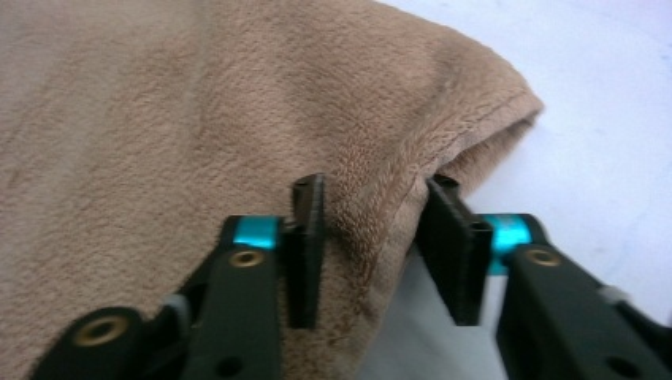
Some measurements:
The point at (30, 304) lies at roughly 9.0cm from the camera.
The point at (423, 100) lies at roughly 9.7cm from the camera.
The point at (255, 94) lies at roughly 11.1cm from the camera.
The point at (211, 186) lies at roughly 10.0cm from the camera.
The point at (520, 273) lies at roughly 6.4cm from the camera.
